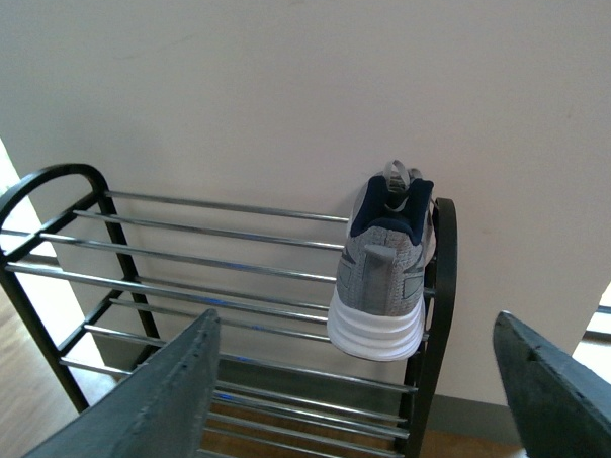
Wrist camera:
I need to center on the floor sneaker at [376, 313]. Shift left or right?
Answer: right
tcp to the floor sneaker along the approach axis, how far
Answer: 15.6 cm
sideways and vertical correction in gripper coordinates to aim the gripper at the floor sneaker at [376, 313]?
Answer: right: 3.1 cm / down: 13.5 cm
